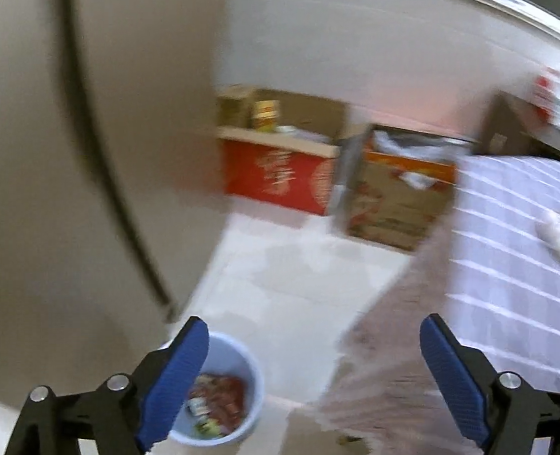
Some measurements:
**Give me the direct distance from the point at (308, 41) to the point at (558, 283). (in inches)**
42.4 inches.

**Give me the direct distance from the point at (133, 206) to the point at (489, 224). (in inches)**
23.9 inches.

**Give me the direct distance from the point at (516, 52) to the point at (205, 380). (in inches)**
55.8 inches.

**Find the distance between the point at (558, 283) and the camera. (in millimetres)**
178 millimetres.

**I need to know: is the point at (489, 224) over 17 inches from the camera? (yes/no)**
No.

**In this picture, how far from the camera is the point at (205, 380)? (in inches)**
28.6 inches.

